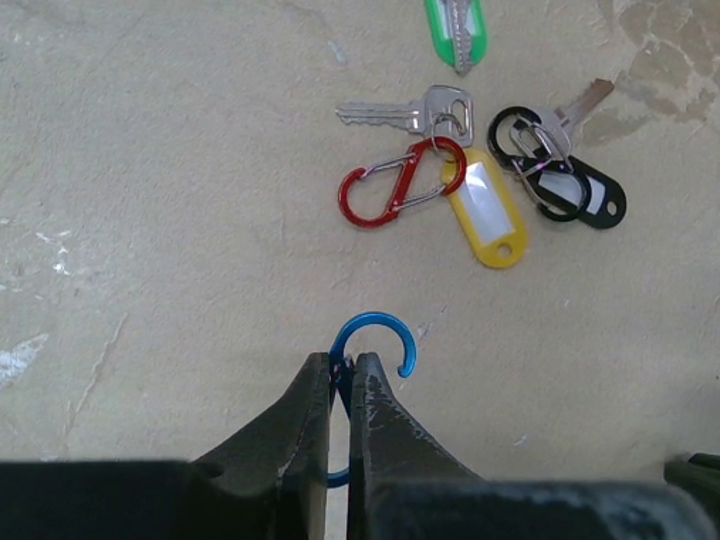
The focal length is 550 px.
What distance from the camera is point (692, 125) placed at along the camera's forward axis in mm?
237

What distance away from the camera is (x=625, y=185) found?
0.756ft

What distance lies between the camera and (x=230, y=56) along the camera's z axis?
197 mm

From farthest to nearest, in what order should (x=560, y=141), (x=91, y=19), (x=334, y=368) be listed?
(x=560, y=141) → (x=91, y=19) → (x=334, y=368)

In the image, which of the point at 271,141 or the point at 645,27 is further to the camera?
the point at 645,27

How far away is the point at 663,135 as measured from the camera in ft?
0.77

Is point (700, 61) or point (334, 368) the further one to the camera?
point (700, 61)

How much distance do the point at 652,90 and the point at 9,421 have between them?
278 millimetres

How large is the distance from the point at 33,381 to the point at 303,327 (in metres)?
0.09

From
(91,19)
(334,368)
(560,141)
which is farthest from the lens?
(560,141)

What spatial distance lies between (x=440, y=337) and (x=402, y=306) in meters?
0.02

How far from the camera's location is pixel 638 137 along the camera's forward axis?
0.23m

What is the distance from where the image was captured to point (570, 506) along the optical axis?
0.106 ft

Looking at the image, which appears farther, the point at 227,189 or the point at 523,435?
the point at 523,435

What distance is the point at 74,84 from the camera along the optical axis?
187mm

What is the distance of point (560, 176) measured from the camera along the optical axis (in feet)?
0.73

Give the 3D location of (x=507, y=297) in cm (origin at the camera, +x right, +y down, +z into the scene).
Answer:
(5.9, 1.1, 21.9)

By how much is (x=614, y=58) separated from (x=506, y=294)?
111mm

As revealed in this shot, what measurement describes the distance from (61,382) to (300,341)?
0.264 ft

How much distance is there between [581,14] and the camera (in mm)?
226

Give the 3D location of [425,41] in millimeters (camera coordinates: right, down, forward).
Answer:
(25, -88, 212)

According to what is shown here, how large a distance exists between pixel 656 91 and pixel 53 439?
0.889 feet

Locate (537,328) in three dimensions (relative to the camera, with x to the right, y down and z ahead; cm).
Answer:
(7.2, 2.4, 22.2)
